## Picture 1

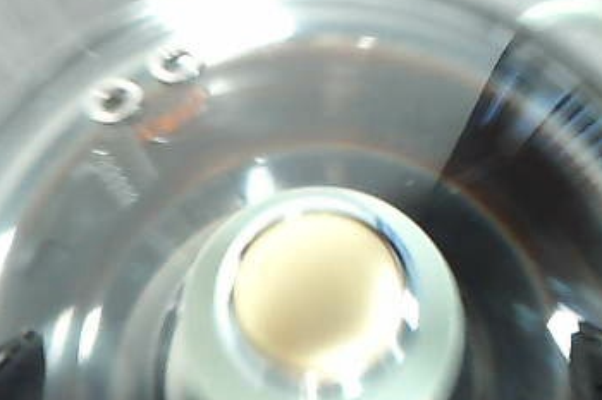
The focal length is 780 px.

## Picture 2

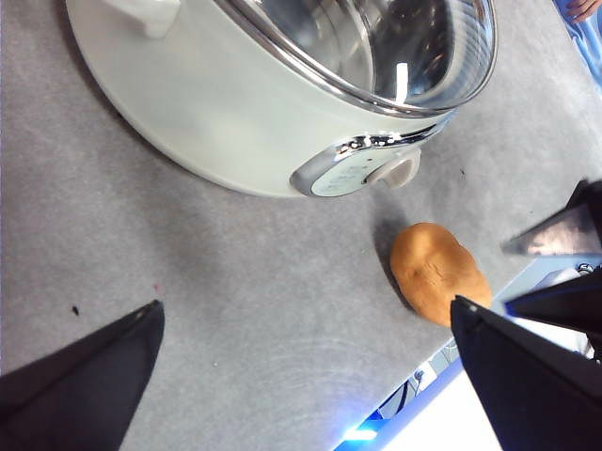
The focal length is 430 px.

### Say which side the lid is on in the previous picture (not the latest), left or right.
left

